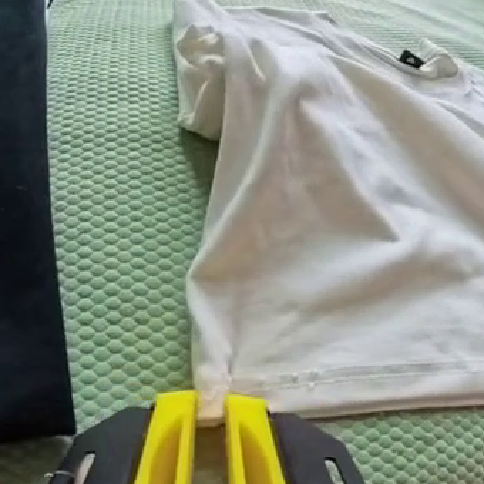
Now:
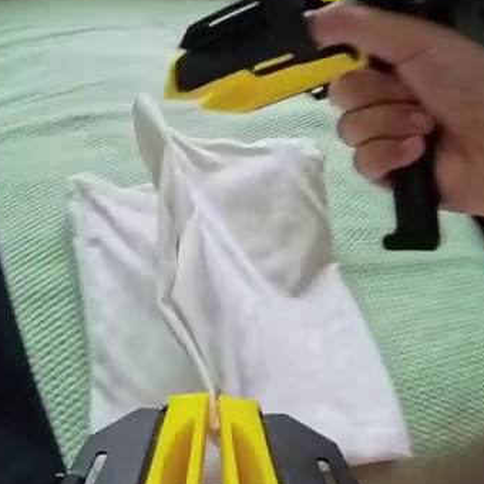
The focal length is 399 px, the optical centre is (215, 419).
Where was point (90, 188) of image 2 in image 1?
[188, 34]
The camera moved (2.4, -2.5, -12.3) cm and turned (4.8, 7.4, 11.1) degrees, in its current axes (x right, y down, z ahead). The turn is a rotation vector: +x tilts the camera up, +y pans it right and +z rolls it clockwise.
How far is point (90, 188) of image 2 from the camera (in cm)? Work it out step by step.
Same point in image 1: (188, 34)
Lens distortion: too large to triangulate
Estimated depth ≈ 35.4 cm
